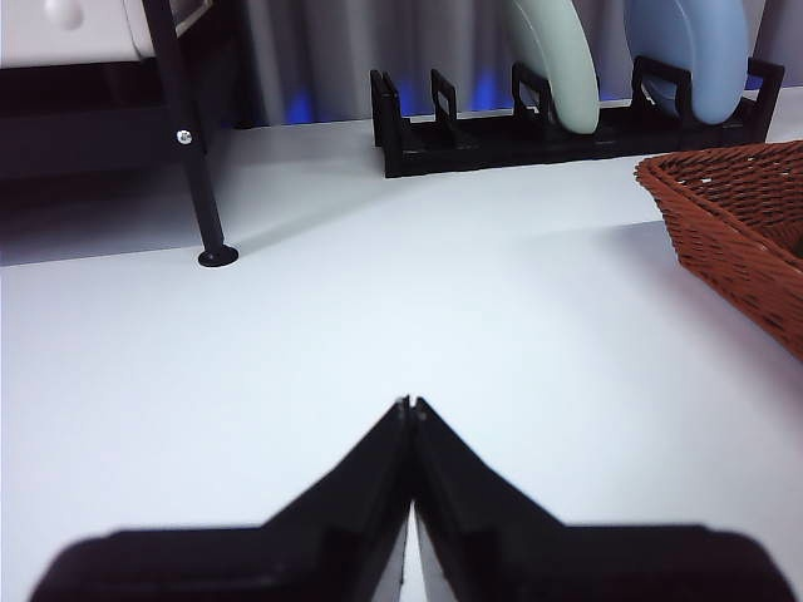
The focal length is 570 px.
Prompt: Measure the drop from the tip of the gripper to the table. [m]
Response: 0.109

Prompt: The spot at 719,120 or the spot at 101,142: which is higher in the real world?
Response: spot at 101,142

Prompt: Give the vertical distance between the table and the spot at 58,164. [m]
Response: 0.085

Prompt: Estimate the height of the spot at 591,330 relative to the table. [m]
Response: 0.000

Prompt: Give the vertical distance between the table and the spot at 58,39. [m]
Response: 0.155

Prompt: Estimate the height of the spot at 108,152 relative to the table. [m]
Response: 0.090

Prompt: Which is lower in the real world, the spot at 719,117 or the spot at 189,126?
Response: spot at 719,117

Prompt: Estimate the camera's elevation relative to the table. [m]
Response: 0.204

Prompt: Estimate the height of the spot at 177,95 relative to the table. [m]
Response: 0.121

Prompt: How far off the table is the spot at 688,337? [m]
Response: 0.000

